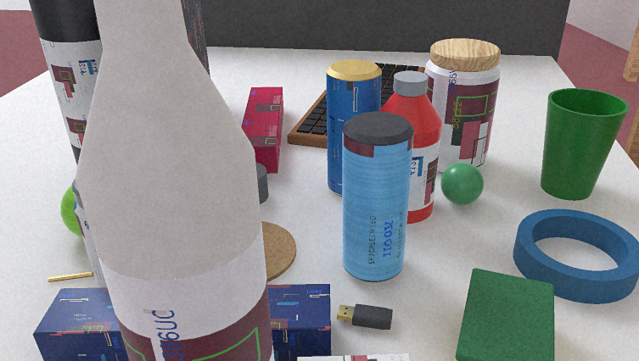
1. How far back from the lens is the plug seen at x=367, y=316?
39.2 cm.
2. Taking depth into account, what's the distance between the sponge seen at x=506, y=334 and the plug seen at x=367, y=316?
10.1 cm.
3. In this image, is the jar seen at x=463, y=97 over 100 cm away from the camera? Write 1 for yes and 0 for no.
0
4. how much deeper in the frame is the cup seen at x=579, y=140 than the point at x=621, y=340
12.0 cm.
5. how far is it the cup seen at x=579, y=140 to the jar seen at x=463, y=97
11.7 cm.
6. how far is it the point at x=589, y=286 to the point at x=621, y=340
4.3 cm.
